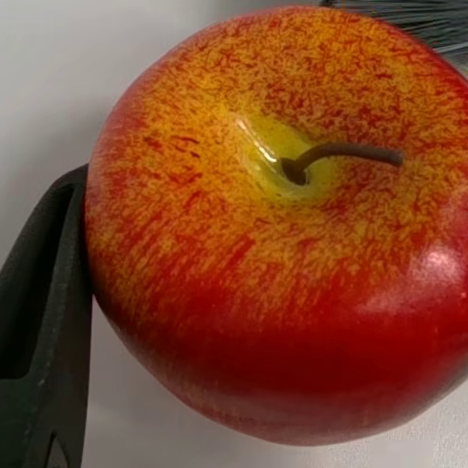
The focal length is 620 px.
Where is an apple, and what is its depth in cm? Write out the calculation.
Location: (307, 197)
Opposite edges: (160, 60), (451, 387)
Size in the image = √((451 - 160)² + (387 - 60)²) = 438 px
Actual size ≈ 6.9 cm
Depth = focal length · actual size / size in the image = 620 · 6.9 / 438 = 9.8 cm
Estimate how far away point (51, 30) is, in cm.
18.8
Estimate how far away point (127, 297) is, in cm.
9.0
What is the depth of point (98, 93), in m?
0.18
